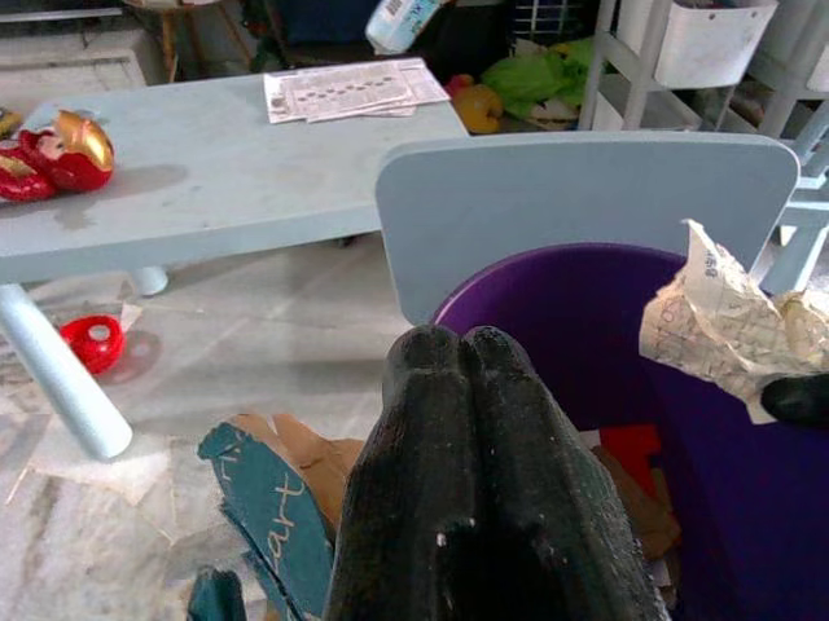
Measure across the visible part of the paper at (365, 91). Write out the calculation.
True span ~ 30.5 cm
Endpoints: (267, 101), (439, 84)
Span in pixels = sqrt((439 - 267)**2 + (101 - 84)**2) = 173 px
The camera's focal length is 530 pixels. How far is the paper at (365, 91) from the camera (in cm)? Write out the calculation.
Depth = focal length * true span / span in pixels = 530 * 30.5 / 173 = 93.4 cm
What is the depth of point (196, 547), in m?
0.836
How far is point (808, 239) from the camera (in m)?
1.015
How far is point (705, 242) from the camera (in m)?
0.268
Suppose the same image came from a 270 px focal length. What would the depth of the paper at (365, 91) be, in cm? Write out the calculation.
Depth = focal length * true span / span in pixels = 270 * 30.5 / 173 = 47.6 cm
